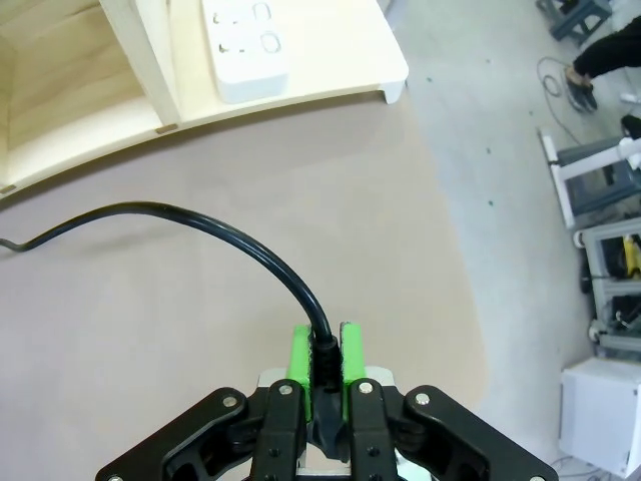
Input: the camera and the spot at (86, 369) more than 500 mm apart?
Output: No.
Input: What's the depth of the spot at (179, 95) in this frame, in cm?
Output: 32.4 cm.
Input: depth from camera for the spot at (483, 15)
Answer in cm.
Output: 161.8 cm.
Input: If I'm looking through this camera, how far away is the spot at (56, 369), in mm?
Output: 318 mm.
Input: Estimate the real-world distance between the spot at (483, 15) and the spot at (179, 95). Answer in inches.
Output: 80.3 in.
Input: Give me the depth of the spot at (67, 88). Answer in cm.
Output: 28.1 cm.
